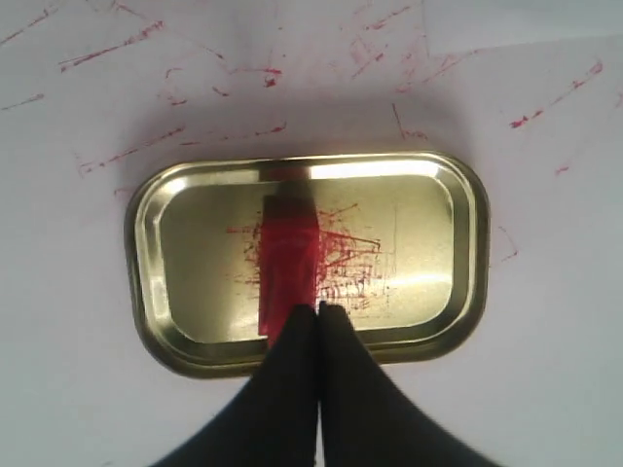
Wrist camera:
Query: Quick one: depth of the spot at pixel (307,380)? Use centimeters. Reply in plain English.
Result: 8.2 cm from the camera.
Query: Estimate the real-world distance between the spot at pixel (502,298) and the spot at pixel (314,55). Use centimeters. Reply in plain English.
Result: Estimated: 12.5 cm.
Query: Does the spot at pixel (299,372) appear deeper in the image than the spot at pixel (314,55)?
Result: no
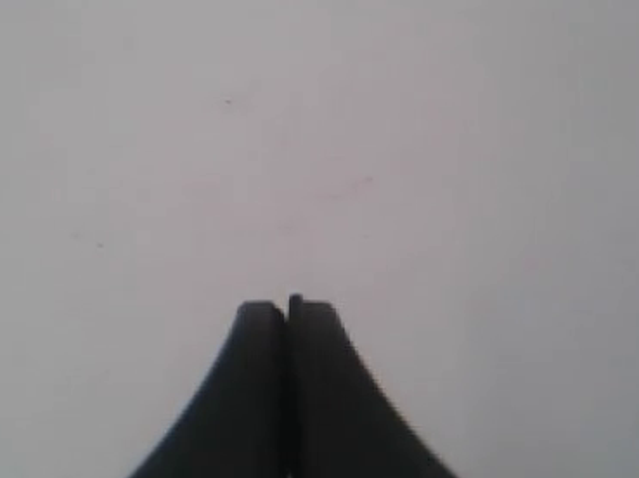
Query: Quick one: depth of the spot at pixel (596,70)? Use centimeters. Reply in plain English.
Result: 32.0 cm from the camera.
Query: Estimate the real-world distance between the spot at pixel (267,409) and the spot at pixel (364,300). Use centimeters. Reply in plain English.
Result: Estimated: 17.5 cm.
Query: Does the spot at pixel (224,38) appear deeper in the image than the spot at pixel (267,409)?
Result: yes
